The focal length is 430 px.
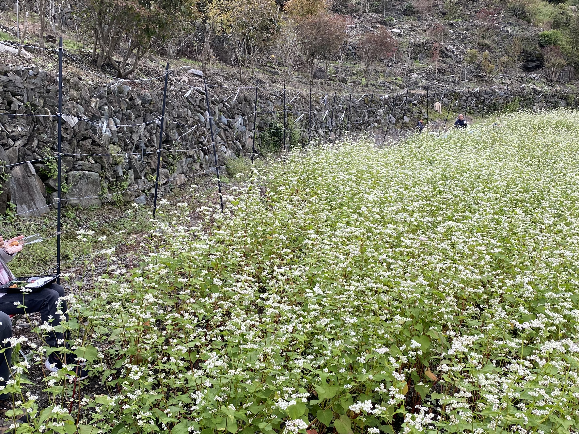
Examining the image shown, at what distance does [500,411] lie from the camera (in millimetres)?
2117

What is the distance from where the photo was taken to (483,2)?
36.6 meters

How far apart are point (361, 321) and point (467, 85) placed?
27.3m

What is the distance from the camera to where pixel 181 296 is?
3.52 meters

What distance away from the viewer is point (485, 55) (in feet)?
94.5

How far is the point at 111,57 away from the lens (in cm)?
945

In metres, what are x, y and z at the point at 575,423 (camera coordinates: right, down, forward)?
(1.52, 1.10, 2.24)

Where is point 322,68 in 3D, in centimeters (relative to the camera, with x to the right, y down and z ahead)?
(165, -747, 2254)

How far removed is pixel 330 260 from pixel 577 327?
189cm

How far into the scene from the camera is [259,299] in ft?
12.7

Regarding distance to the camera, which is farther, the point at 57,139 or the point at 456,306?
the point at 57,139

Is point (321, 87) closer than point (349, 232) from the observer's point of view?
No

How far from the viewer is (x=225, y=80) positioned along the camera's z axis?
43.8 feet

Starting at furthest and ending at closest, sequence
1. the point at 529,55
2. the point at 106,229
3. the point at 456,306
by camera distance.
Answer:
the point at 529,55, the point at 106,229, the point at 456,306

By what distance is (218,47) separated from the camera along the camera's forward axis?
680 inches

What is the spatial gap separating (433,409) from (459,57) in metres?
31.0

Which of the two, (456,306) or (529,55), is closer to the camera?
(456,306)

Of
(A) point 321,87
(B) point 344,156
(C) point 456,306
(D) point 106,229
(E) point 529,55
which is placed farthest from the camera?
(E) point 529,55

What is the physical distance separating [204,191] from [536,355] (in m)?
6.63

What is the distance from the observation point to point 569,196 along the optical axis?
737 cm

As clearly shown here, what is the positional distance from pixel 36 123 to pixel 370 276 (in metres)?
5.32

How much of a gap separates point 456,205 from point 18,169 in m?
6.07

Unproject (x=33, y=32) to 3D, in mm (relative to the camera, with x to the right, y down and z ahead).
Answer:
(-5621, -4024, 9749)
